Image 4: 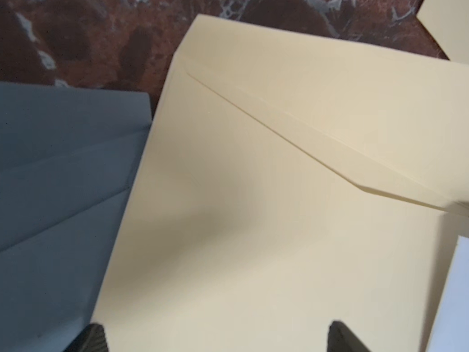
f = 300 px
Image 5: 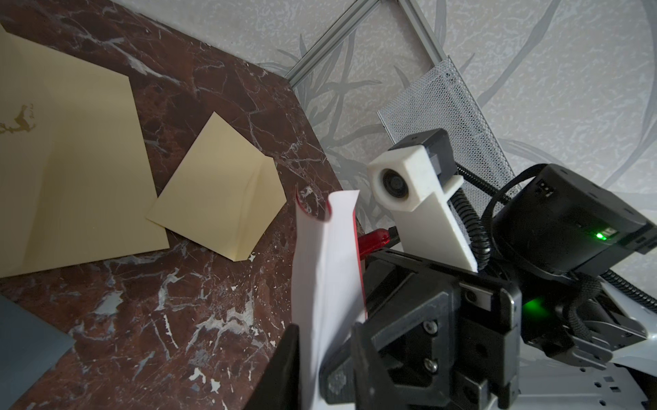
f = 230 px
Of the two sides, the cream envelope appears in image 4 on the right.
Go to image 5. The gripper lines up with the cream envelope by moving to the left.
